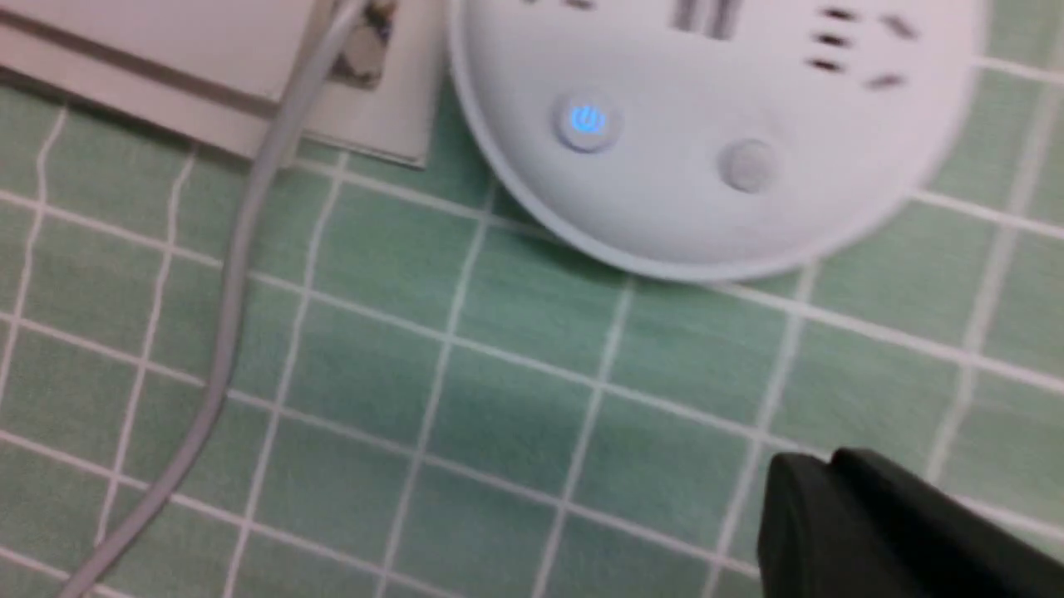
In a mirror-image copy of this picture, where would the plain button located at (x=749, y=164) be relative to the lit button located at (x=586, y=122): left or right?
left
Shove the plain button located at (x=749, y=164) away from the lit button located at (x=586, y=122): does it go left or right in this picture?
right
